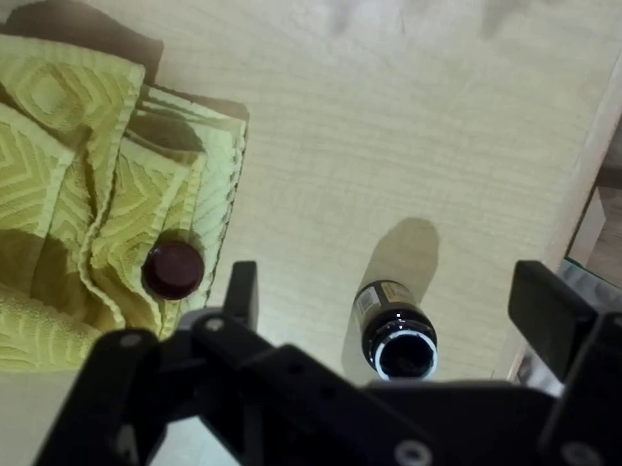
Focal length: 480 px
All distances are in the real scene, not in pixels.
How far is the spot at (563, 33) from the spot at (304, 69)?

6.9 inches.

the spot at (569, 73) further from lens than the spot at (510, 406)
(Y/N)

Y.

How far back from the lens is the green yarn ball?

No green yarn ball visible.

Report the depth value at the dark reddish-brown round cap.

12.8 inches.

